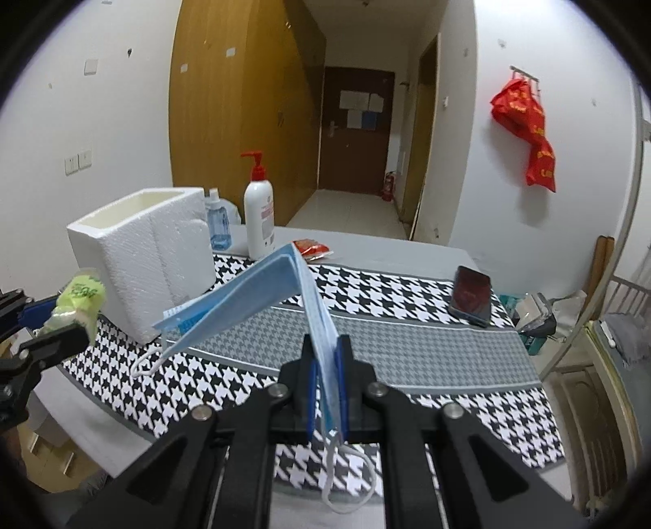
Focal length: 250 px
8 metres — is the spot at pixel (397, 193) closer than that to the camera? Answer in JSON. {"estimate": true}
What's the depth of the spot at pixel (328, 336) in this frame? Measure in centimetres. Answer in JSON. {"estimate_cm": 10.9}
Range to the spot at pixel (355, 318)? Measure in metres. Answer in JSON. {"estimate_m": 0.344}
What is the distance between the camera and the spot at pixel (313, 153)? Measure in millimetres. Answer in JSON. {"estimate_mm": 3228}
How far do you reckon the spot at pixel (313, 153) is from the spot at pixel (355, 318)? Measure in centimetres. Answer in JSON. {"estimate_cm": 341.0}
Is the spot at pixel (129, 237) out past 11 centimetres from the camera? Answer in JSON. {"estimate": true}
